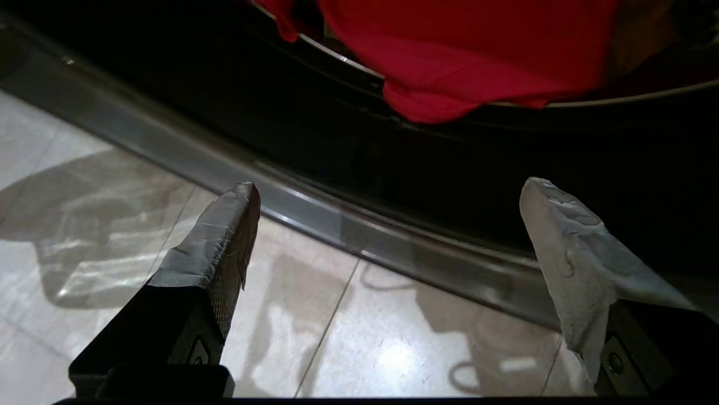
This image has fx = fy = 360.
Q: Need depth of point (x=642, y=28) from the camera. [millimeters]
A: Close to 204 millimeters.
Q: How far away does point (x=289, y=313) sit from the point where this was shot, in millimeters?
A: About 597 millimeters from the camera.
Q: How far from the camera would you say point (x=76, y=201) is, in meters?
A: About 0.692 meters from the camera.
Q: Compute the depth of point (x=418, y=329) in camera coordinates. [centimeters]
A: It's roughly 56.6 centimeters from the lens.
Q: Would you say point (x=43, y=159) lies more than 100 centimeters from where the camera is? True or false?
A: false
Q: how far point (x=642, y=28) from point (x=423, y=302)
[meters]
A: Roughly 0.453 meters.
